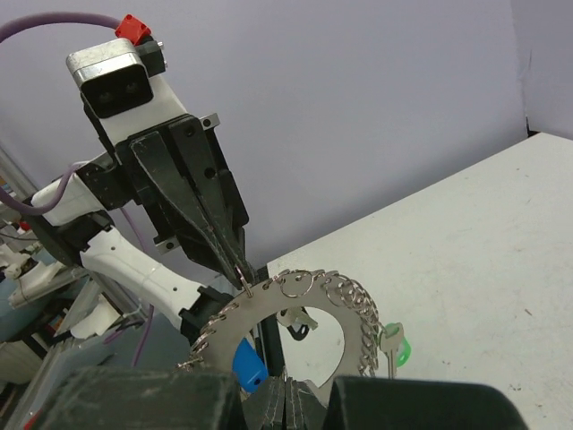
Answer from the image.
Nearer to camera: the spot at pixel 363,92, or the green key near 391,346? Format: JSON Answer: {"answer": "green key near 391,346"}
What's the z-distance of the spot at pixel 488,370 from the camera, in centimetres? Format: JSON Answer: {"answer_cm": 41.8}
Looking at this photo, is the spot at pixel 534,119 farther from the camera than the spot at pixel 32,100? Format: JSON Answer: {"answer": true}
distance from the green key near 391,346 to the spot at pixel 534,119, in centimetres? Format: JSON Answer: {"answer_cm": 80.4}
